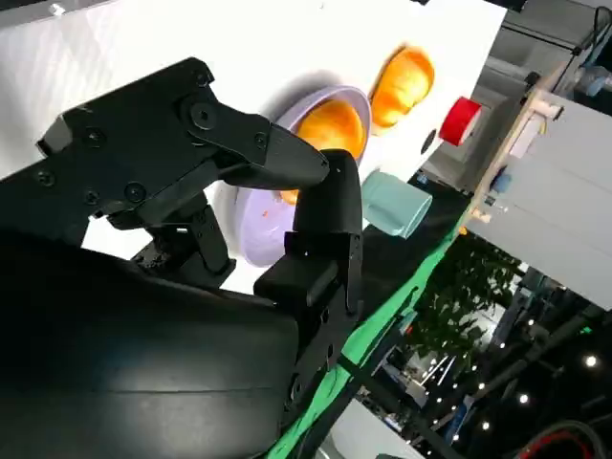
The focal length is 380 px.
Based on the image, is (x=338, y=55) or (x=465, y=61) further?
(x=465, y=61)

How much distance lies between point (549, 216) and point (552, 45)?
3.324 feet

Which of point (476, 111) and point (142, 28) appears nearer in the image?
point (142, 28)

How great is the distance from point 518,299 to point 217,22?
4.78 metres

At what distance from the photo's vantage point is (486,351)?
4.42m

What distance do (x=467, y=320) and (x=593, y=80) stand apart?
2.71m

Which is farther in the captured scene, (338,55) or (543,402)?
(543,402)

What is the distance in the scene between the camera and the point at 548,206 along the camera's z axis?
2.34 metres

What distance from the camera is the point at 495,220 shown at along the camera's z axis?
8.653 ft

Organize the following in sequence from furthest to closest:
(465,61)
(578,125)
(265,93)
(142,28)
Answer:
(578,125)
(465,61)
(265,93)
(142,28)

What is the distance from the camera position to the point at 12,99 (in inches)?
6.00

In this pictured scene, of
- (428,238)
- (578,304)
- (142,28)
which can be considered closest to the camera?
(142,28)

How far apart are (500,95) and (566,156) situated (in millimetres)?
529

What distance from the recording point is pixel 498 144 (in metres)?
2.12

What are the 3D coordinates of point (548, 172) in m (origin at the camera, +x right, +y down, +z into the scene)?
(1.434, -0.361, 2.199)

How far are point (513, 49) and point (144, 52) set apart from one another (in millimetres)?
2420

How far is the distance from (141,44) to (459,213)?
122.9cm

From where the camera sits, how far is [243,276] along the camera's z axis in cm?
41.8

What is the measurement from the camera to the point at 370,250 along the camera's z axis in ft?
3.50

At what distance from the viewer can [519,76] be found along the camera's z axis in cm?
191.4

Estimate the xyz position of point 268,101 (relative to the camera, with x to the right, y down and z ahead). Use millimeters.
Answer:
(-29, -100, 285)

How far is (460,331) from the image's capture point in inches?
158.81

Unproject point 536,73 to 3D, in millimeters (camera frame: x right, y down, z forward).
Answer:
(1211, -843, 1946)
